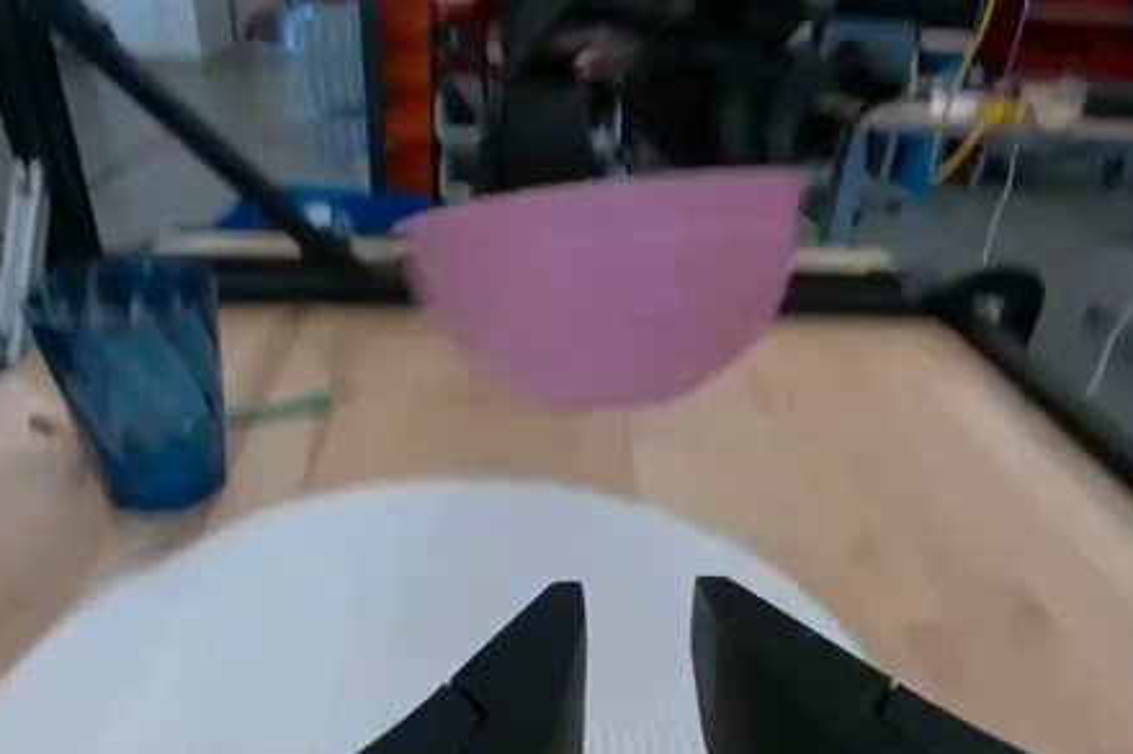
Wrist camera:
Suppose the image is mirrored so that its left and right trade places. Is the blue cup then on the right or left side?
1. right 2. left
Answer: 1.
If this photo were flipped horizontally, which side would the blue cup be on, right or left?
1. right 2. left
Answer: 1.
